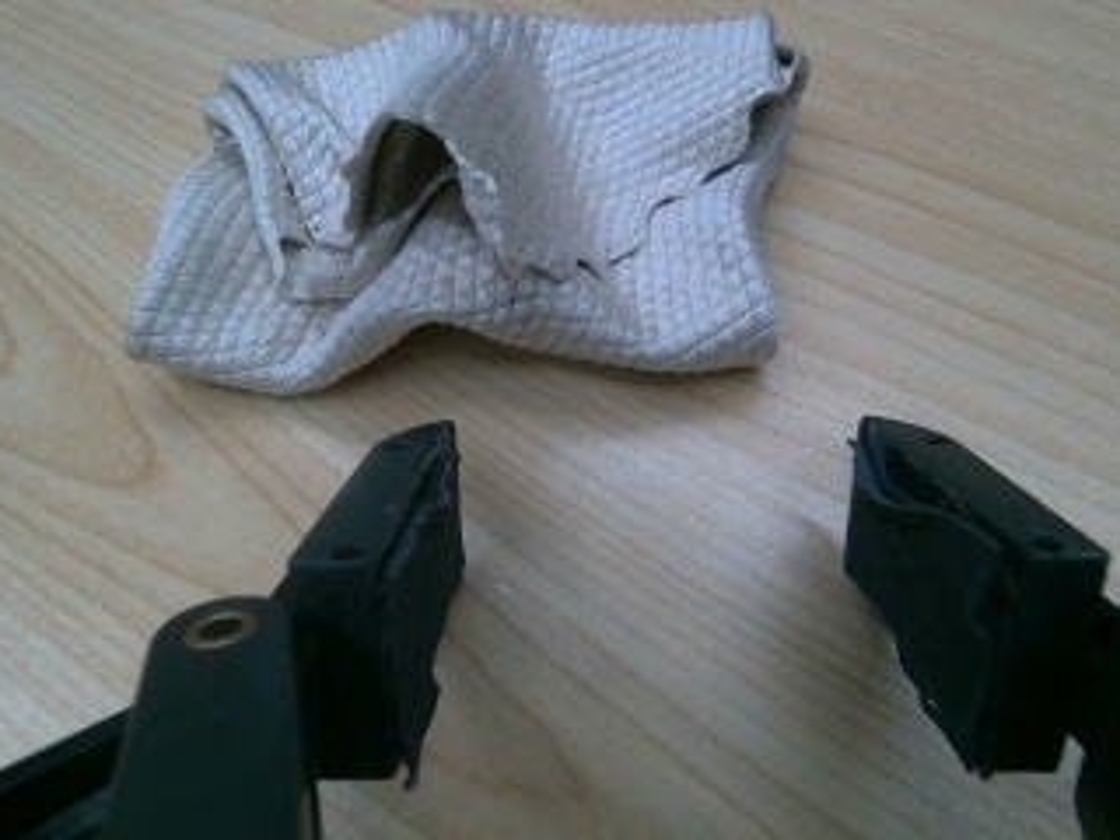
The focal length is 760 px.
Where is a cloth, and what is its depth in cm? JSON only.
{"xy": [477, 194], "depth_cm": 8.8}
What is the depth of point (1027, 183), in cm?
14.7
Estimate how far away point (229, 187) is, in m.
0.130
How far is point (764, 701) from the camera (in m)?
0.097
